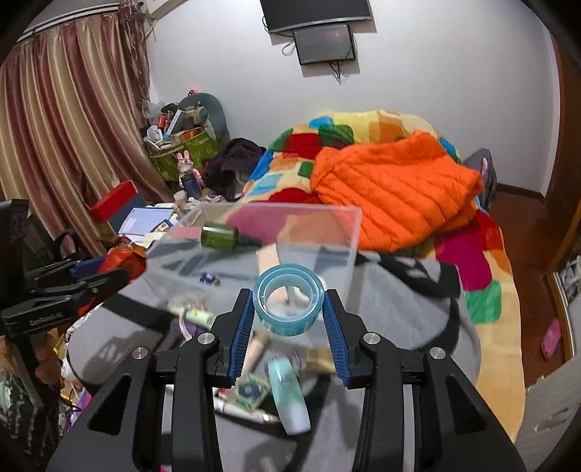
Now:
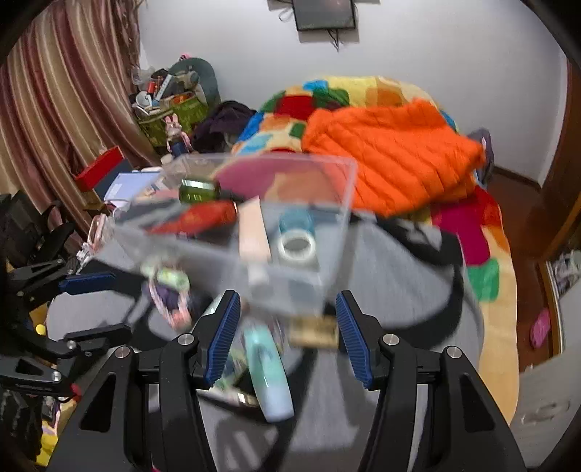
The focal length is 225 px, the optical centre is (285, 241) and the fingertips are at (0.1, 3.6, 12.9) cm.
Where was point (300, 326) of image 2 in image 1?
[315, 357]
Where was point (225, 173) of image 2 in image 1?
[242, 218]
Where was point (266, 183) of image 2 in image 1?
[279, 225]
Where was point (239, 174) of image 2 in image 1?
[254, 218]
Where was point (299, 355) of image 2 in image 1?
[314, 380]
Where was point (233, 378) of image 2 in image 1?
[258, 401]
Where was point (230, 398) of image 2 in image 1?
[255, 417]
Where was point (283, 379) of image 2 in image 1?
[301, 400]
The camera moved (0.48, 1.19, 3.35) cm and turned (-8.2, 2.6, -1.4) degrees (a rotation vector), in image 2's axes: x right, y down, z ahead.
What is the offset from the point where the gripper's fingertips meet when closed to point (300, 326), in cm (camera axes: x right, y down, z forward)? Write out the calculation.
Match in image 1: (315, 357)
Lens distortion: too large to triangulate
Estimated depth ~ 17.3 cm
Right of the camera ~ 1.2 cm
Down from the camera ~ 7.0 cm
Offset = (right, down, depth) - fingertips = (1.2, 7.0, 17.3) - (0.1, 3.6, 12.9) = (1.1, 3.4, 4.4) cm
Between the fingers? no
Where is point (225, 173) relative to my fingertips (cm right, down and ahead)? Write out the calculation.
Match in image 1: (242, 218)
Lens distortion: too large to triangulate
Estimated depth ~ 29.7 cm
Right of the camera ~ -8.4 cm
Down from the camera ~ -9.4 cm
Offset = (right, down, depth) - fingertips = (-8.4, -9.4, 29.7) - (0.1, 3.6, 12.9) = (-8.5, -13.0, 16.8) cm
Between the fingers? no
